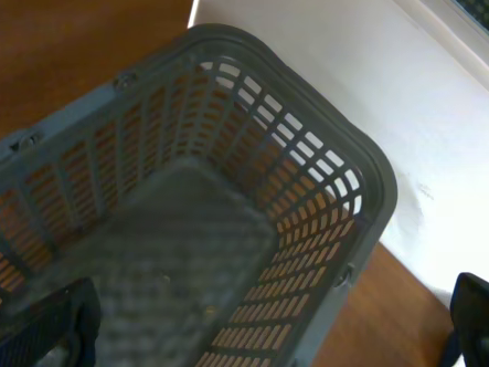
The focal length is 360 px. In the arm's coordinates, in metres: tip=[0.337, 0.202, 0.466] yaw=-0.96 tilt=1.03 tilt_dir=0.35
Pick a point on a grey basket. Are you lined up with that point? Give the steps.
Grey basket: pixel (212, 103)
Spot straight below the gripper: (134, 356)
Error right in the image ≈ 0.032 m
Error up in the image ≈ 0.313 m
Image right, in the arm's axes = (cos(yaw), sin(yaw)) = (cos(-0.96), sin(-0.96)) = (0.574, -0.819)
Image up, in the arm's axes = (-sin(yaw), cos(yaw)) = (0.819, 0.574)
Move = error right · image right + error up · image up = 0.032 · (0.574, -0.819) + 0.313 · (0.819, 0.574) = (0.275, 0.153) m
Goal = tip + move = (0.337, 0.202) + (0.275, 0.153) = (0.612, 0.355) m
Distance to move = √(0.275² + 0.153²) = 0.315 m
Lined up (within 0.02 m)? 0.315 ≥ 0.02, so no
